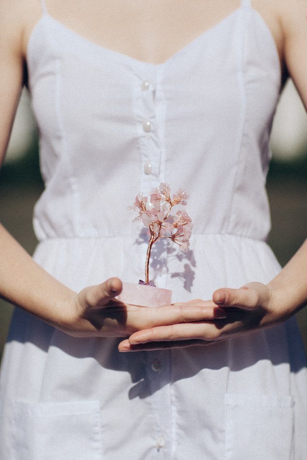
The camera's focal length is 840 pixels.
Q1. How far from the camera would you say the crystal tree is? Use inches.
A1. Around 33.9 in.

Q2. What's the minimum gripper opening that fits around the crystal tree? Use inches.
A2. Around 2.2 in.

